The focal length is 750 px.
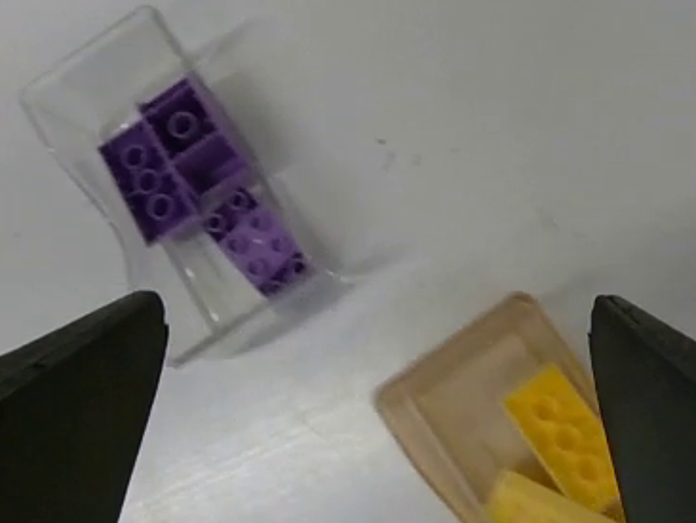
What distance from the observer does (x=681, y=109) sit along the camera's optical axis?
36.5 centimetres

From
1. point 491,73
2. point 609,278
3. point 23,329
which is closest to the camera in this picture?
point 609,278

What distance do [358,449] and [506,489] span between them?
3.18 inches

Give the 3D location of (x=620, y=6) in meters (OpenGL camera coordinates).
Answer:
(0.145, 0.135, -0.378)

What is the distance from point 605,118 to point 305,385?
0.206m

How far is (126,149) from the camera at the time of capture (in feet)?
1.254

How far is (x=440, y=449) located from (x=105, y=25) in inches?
12.05

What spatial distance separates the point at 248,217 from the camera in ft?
1.261

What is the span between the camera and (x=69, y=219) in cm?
42.8

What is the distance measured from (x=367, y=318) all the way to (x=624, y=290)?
129mm

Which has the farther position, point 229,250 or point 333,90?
point 333,90

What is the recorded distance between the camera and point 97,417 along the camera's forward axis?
124 mm

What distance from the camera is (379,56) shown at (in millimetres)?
403

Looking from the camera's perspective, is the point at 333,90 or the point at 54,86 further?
the point at 54,86

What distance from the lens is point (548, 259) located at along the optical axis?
14.53 inches

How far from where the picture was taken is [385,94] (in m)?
0.399

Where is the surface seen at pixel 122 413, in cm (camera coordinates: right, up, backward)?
(-3.9, -2.6, -13.5)
